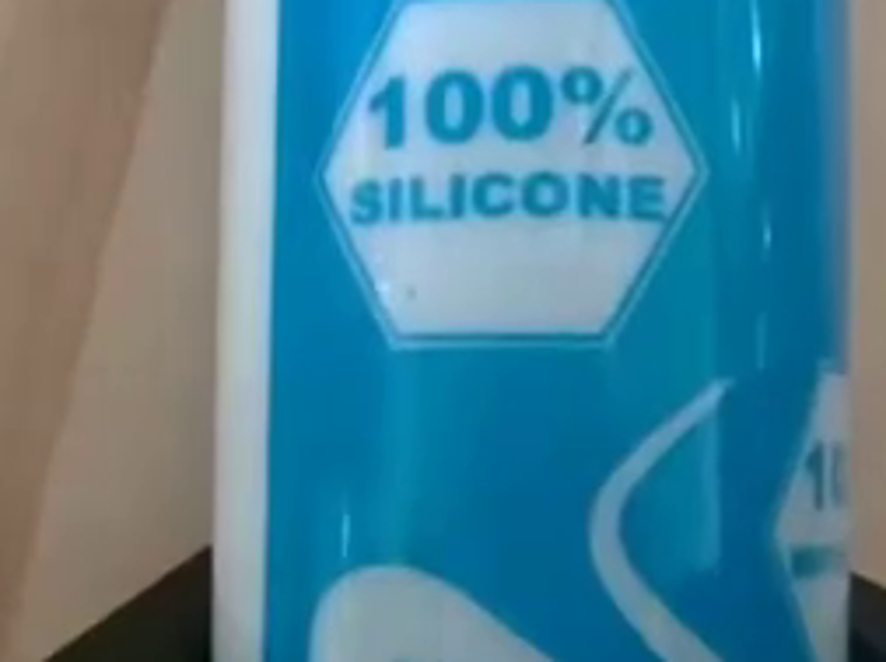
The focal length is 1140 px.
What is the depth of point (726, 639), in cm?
6.6
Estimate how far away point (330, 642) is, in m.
0.07
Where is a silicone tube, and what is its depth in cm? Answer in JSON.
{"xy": [534, 306], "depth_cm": 6.5}
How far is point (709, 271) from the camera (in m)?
0.07
